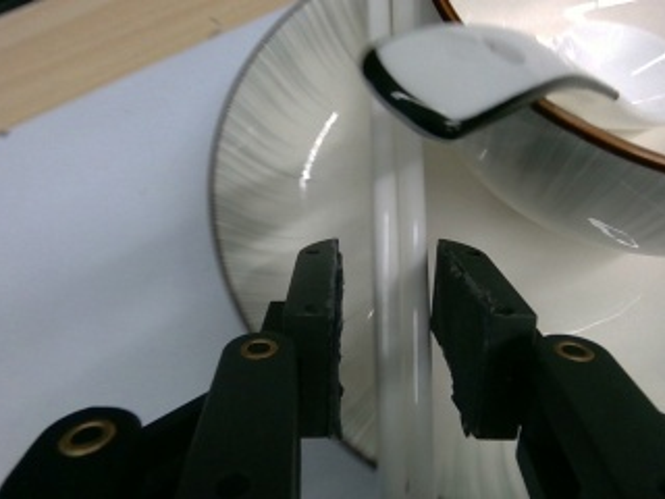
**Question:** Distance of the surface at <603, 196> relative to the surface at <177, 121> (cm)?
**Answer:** about 14.4 centimetres

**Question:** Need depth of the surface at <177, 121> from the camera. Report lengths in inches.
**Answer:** about 6.6 inches

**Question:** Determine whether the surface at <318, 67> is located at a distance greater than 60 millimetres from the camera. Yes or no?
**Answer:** yes

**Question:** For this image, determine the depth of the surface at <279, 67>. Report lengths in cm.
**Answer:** about 14.1 centimetres

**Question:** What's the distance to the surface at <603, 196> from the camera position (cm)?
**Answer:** about 7.7 centimetres

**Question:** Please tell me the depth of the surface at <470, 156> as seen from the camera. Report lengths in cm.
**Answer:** about 10.1 centimetres

